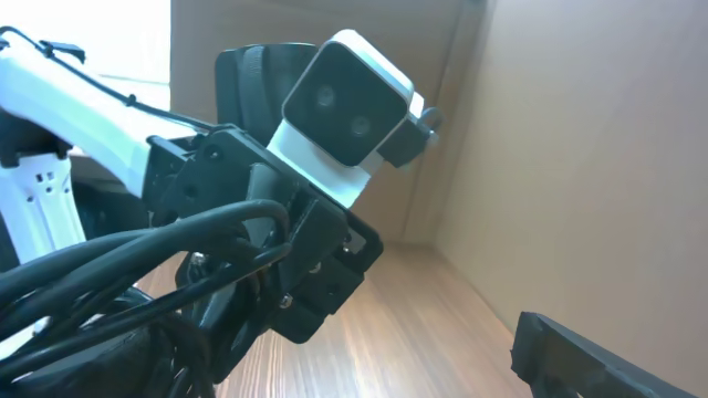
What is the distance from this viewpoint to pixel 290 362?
622mm

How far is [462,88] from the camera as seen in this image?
1.02m

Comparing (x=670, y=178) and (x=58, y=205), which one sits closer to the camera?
(x=58, y=205)

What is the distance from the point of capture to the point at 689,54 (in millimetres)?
513

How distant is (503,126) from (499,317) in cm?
46.3

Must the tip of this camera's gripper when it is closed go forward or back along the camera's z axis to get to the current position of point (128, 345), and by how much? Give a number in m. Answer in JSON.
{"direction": "back", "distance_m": 0.020}

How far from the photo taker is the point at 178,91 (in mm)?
899

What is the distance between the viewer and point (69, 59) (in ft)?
1.00

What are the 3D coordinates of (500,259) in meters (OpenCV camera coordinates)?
(0.363, 0.147, 0.862)

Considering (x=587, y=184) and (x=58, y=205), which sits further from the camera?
(x=587, y=184)

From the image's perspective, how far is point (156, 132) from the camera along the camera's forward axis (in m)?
0.26

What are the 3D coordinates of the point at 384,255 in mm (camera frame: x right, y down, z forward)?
(99, 167, 1041)

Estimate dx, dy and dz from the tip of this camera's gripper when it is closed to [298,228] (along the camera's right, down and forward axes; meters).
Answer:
(-0.021, -0.023, 0.051)

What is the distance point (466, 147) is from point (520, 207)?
28.0 cm

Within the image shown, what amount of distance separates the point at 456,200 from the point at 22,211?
3.130 feet

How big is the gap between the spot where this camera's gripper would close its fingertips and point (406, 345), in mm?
673

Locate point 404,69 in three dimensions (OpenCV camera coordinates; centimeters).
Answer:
(14.8, -35.3, 97.8)

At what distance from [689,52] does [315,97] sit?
64.4cm

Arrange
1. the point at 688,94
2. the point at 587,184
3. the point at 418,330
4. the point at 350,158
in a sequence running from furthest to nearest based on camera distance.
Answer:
1. the point at 418,330
2. the point at 587,184
3. the point at 688,94
4. the point at 350,158

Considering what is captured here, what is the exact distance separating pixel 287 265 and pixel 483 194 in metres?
0.88

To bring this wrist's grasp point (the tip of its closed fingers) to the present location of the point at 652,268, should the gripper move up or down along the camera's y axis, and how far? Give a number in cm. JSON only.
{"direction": "down", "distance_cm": 7.2}

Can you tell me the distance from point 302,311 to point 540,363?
4.63 inches

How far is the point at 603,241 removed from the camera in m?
0.62

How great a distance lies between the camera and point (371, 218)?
1.08 m

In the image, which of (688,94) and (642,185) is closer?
(688,94)

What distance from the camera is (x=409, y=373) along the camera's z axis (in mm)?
641

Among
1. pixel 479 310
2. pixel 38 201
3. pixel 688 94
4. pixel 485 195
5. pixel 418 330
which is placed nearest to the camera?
pixel 38 201
